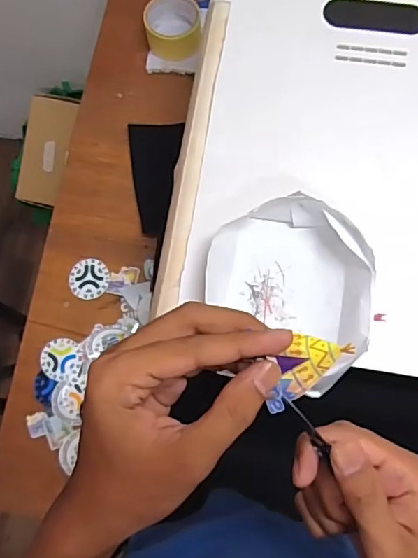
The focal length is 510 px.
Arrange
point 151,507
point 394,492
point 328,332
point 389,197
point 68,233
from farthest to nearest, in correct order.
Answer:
point 68,233 > point 389,197 > point 328,332 > point 394,492 > point 151,507

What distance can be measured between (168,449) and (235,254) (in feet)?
1.08

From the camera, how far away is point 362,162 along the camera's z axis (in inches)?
22.87

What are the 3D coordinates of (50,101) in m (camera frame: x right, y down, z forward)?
(-0.377, -0.423, 1.219)

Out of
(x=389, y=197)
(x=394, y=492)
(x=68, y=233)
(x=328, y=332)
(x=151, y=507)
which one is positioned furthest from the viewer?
(x=68, y=233)

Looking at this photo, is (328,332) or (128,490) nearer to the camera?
(128,490)

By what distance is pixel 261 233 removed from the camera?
0.55 meters

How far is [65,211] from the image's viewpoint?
756mm

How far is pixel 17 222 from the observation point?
1692 millimetres

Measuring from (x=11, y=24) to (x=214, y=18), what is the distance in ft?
4.27

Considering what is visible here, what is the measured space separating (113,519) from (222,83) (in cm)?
50.2

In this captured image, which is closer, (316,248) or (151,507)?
(151,507)

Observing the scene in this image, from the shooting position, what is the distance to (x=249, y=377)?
252 mm

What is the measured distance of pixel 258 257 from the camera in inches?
21.66

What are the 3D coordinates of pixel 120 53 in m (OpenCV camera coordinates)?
(-0.142, -0.361, 0.821)

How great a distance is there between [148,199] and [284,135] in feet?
0.80

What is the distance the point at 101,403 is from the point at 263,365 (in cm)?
8.3

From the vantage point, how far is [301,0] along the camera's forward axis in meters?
0.63

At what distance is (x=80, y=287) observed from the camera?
2.371 feet

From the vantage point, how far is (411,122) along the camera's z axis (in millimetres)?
582

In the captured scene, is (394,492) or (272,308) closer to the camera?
(394,492)

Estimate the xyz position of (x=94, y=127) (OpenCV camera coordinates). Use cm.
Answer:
(-17.7, -23.2, 78.5)

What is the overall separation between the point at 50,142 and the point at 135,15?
0.50 m
